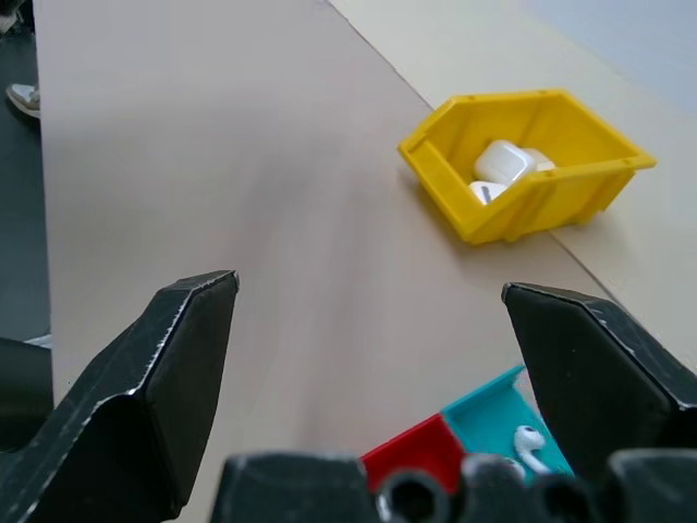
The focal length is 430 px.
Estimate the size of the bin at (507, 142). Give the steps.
Physical size ≈ 15.1 cm
Endpoints: (466, 96), (580, 224)
Size in the image = √((580 - 466)² + (224 - 96)²) = 171 px
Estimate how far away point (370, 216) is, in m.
0.349
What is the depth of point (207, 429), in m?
0.077
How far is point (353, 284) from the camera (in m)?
0.301
